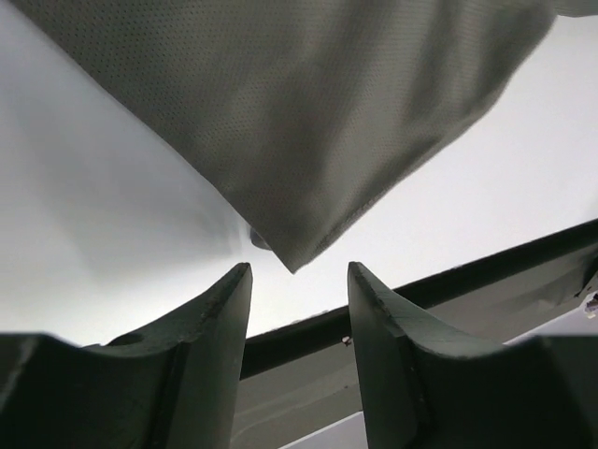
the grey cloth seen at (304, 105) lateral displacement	Right: 0.3 centimeters
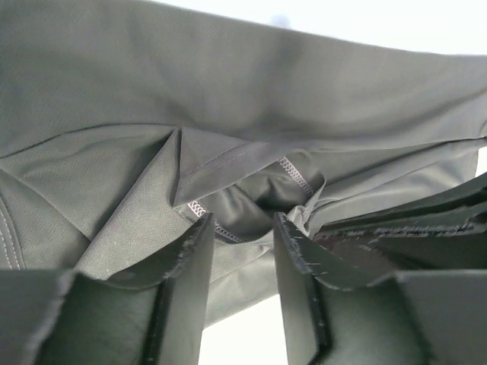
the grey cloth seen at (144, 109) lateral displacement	Left: 5.3 centimeters
